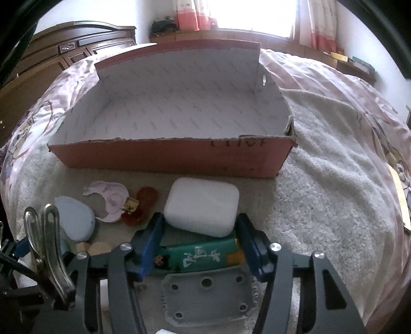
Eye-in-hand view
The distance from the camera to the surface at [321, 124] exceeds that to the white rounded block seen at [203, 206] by 7.0cm.
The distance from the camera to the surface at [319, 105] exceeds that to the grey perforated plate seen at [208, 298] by 11.7cm.
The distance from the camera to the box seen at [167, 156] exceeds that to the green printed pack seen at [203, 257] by 2.5cm.
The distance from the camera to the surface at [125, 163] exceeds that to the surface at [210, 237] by 2.7cm.
